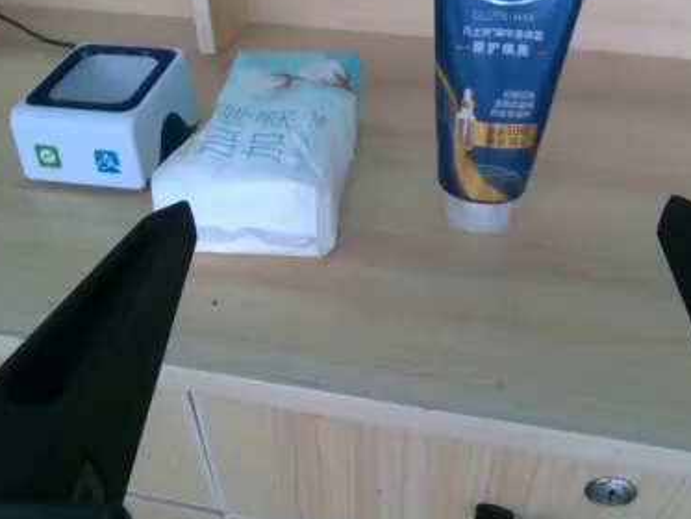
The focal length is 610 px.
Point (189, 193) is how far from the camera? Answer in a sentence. Along the camera's viewing axis, point (189, 193) is 0.348 m out.
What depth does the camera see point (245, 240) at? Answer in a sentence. Along the camera's viewing axis, point (245, 240) is 0.357 m out.
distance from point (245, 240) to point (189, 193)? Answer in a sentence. The vector from point (245, 240) to point (189, 193) has a length of 0.040 m.
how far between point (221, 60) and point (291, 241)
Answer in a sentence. Taking depth into account, point (221, 60) and point (291, 241) are 0.310 m apart.
